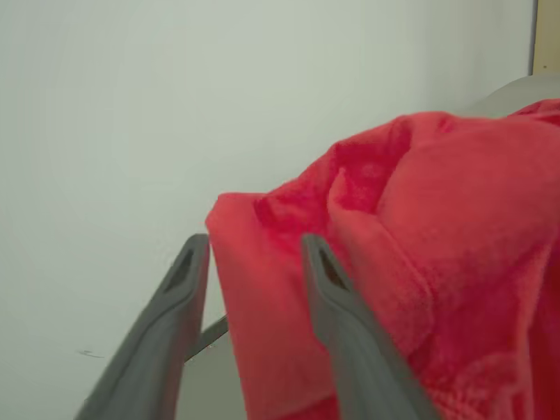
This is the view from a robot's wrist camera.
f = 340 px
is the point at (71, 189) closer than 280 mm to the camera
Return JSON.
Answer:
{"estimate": false}
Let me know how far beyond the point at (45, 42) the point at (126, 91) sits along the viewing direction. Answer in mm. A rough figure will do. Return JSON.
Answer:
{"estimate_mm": 93}
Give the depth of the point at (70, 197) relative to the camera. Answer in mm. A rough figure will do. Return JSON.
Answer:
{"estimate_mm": 581}
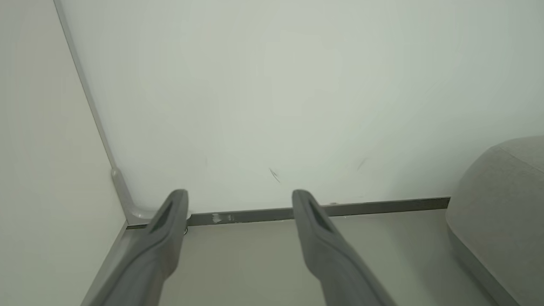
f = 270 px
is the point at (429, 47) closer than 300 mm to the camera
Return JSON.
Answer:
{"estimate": false}
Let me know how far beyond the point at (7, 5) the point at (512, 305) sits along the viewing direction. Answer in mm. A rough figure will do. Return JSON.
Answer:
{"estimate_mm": 97}
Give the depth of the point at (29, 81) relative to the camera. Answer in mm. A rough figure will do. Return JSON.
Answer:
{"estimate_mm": 460}
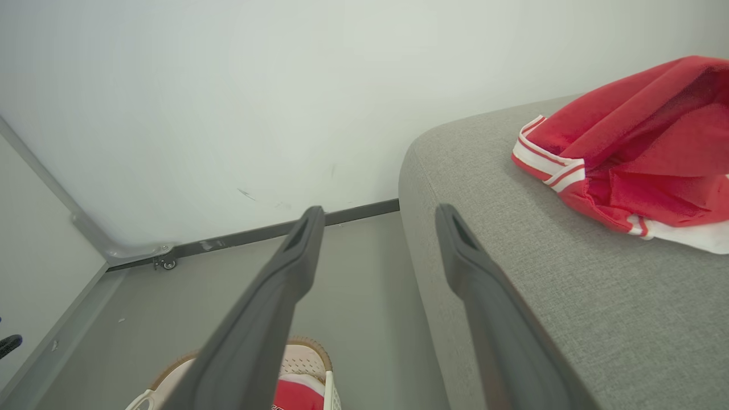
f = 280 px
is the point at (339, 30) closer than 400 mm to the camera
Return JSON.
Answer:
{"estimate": false}
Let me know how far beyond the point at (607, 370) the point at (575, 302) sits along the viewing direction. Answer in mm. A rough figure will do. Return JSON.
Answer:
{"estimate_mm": 32}
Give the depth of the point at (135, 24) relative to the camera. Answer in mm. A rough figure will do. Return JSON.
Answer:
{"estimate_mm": 561}
